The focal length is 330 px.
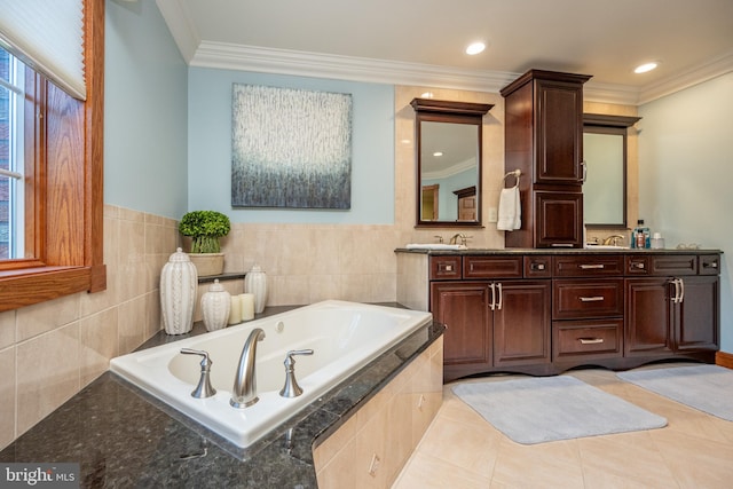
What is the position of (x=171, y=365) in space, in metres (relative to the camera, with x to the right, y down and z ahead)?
(-0.72, 0.44, 1.22)

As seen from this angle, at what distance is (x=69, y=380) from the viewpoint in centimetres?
98

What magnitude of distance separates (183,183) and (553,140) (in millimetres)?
2787

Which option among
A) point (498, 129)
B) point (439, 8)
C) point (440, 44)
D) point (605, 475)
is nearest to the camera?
point (605, 475)

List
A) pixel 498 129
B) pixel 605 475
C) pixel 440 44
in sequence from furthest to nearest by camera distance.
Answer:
pixel 498 129 > pixel 440 44 > pixel 605 475

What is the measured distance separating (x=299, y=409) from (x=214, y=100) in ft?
7.77

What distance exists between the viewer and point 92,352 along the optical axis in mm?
1103

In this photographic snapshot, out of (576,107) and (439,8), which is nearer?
(439,8)

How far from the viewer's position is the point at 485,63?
2.67 m

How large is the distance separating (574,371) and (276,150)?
274 centimetres

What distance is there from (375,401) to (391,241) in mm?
1729

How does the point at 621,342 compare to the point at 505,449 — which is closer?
the point at 505,449

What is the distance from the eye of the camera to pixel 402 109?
274cm

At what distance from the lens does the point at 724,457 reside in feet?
4.91

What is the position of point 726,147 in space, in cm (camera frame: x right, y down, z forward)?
(282, -76, 262)

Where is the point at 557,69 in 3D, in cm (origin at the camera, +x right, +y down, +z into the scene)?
(159, -146, 279)

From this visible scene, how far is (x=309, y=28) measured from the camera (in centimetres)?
222

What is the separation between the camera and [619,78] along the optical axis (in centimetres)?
295

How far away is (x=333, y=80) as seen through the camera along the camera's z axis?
8.70 feet

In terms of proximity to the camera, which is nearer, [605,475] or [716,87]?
[605,475]

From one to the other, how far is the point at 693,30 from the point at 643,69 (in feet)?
1.72

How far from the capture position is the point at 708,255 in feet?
8.49

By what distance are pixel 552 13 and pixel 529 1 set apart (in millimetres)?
219
